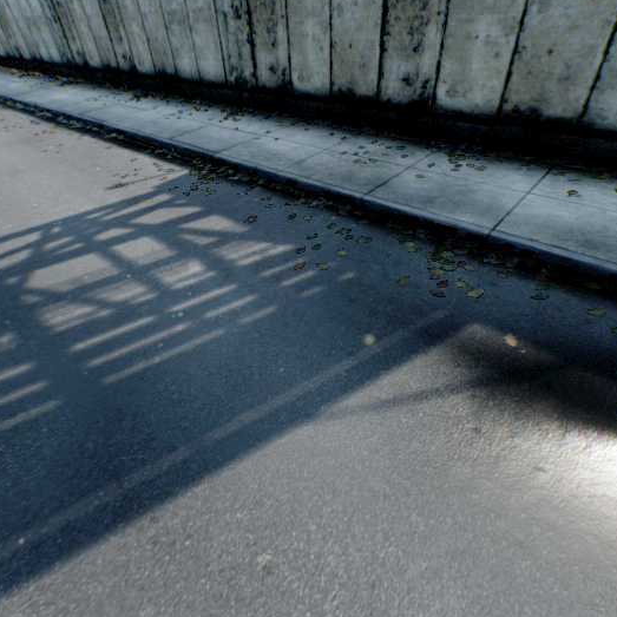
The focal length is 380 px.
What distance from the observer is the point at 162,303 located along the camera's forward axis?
4.37 metres

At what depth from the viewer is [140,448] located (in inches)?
117

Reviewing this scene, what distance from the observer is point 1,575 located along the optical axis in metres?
2.34

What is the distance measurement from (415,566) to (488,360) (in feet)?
6.32

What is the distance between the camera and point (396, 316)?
4.05 metres

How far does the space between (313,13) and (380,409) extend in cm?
848

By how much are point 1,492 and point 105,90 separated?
51.8 ft

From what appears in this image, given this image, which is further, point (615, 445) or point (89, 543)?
point (615, 445)

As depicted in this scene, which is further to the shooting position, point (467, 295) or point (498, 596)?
point (467, 295)

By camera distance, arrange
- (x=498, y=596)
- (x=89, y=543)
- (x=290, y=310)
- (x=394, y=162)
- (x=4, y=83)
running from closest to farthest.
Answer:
(x=498, y=596) → (x=89, y=543) → (x=290, y=310) → (x=394, y=162) → (x=4, y=83)

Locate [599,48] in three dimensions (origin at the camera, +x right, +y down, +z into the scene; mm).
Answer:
(4140, -3699, 5532)

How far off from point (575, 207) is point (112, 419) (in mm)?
6194

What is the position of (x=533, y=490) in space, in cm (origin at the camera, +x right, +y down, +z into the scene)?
(154, 125, 266)

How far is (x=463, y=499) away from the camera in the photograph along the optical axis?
262 cm

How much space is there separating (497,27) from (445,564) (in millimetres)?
7453

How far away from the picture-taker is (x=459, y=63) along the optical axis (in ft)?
22.0

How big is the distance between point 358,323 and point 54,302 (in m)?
3.64

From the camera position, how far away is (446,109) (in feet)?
23.7

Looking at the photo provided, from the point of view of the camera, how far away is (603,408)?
3.12m

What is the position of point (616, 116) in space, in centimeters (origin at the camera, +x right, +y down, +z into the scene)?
(458, -287, 580)

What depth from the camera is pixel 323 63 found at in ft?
27.3

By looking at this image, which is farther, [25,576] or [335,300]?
[335,300]

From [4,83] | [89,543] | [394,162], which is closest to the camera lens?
[89,543]
